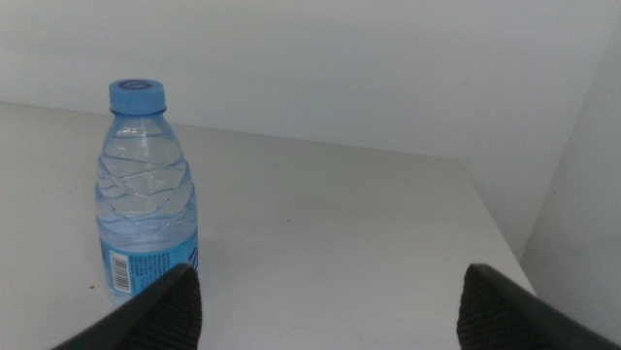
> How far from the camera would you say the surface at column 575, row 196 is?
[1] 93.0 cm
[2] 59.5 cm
[2] 59.5 cm
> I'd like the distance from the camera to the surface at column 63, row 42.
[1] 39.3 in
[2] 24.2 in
[2] 24.2 in
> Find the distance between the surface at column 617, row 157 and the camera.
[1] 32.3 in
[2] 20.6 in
[2] 20.6 in
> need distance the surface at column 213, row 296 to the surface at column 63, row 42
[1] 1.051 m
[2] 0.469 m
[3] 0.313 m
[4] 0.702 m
[2] 0.469 m
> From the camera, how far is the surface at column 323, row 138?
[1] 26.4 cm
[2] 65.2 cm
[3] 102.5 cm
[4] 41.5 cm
[2] 65.2 cm
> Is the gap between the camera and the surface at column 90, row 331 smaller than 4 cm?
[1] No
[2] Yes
[1] No
